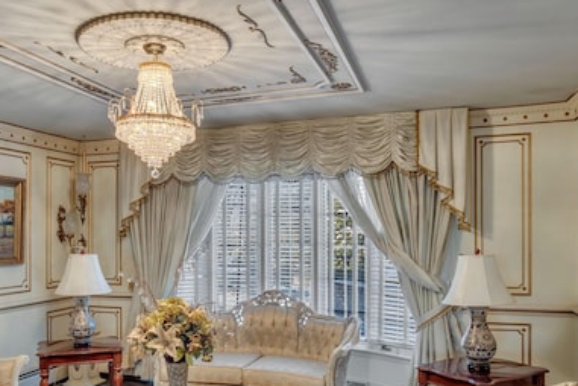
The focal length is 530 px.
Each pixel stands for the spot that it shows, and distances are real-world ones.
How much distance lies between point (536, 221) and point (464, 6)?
7.92 feet

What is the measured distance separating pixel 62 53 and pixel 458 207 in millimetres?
3061

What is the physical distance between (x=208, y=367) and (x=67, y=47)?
8.39 feet

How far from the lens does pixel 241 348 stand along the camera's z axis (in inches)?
179

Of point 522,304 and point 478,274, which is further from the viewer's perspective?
point 522,304

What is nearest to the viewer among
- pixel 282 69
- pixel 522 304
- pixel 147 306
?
pixel 282 69

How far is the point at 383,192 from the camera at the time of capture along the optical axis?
4533 mm

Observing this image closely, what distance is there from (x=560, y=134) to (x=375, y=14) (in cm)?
244

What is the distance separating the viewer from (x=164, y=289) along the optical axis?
5.03 meters

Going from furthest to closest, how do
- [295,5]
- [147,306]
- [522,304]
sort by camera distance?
[147,306] > [522,304] > [295,5]

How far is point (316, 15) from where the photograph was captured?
8.07 ft

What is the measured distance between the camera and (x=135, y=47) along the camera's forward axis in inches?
106

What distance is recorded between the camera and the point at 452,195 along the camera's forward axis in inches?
169

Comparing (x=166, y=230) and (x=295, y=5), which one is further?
(x=166, y=230)

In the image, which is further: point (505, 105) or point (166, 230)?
point (166, 230)

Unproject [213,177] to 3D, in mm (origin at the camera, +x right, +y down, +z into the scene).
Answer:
(-719, -145, 4930)

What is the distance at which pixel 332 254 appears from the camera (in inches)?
192

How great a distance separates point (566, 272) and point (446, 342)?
103 centimetres

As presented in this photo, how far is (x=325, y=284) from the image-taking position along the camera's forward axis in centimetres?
489

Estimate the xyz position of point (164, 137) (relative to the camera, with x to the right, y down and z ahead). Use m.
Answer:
(-0.67, -0.29, 2.79)

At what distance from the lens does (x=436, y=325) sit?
14.1 feet

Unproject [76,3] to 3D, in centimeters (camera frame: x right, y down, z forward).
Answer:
(-92, -81, 226)

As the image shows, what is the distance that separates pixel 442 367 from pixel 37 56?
3.20 metres
